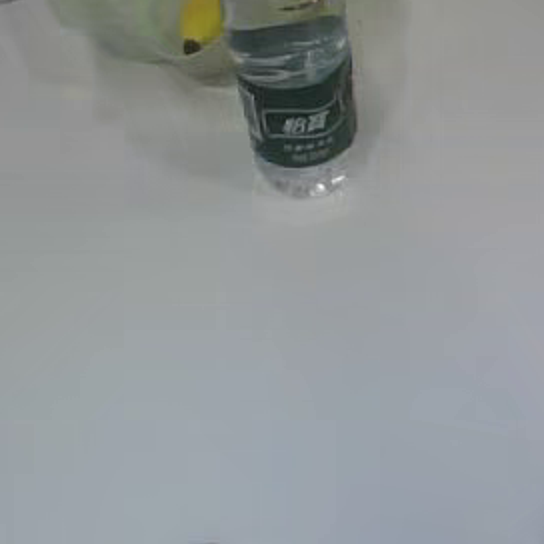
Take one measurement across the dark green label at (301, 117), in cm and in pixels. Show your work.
Physical size ≈ 5.6 cm
Edge pixels: (249, 127), (355, 107)
Size in pixels = √((355 - 249)² + (127 - 107)²) = 108 px
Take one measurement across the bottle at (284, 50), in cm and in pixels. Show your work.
Physical size ≈ 5.6 cm
Edge pixels: (234, 58), (348, 41)
Size in pixels = √((348 - 234)² + (58 - 41)²) = 115 px
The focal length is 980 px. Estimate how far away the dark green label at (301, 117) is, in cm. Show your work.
Depth = focal length · physical size / size in pixels = 980 · 5.6 / 108 = 50.8 cm
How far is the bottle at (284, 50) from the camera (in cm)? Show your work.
Depth = focal length · physical size / size in pixels = 980 · 5.6 / 115 = 47.7 cm
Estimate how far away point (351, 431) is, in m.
0.46
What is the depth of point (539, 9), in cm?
62.2
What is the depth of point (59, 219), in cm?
55.0
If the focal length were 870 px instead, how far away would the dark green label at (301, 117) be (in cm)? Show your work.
Depth = focal length · physical size / size in pixels = 870 · 5.6 / 108 = 45.1 cm
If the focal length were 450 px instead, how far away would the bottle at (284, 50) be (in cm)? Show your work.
Depth = focal length · physical size / size in pixels = 450 · 5.6 / 115 = 21.9 cm
